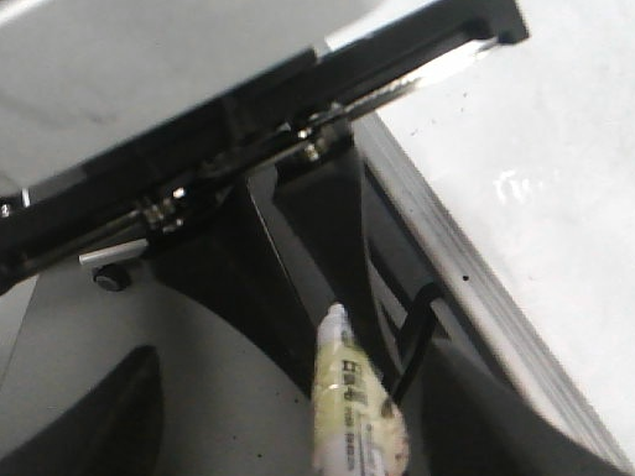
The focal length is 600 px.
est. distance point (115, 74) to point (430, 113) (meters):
0.260
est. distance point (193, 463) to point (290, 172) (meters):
1.102
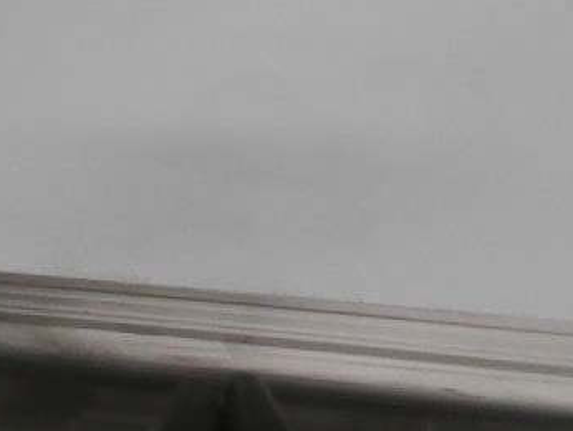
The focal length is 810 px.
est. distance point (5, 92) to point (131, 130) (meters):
0.032
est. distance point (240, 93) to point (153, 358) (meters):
0.063
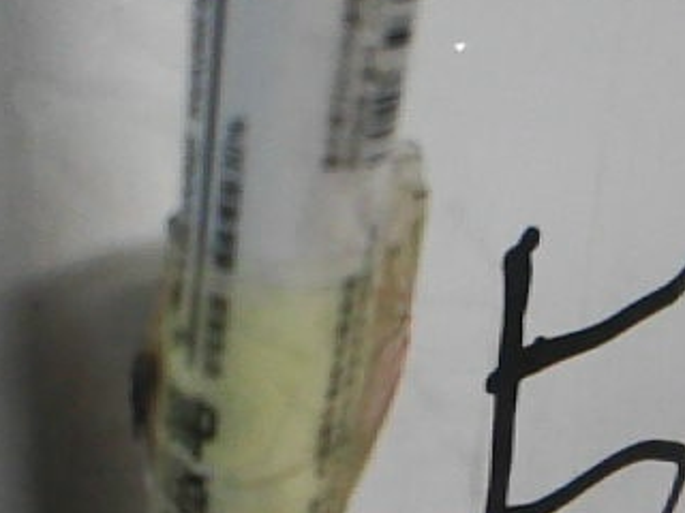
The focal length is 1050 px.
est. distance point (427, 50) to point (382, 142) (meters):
0.061
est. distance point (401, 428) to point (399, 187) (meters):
0.035
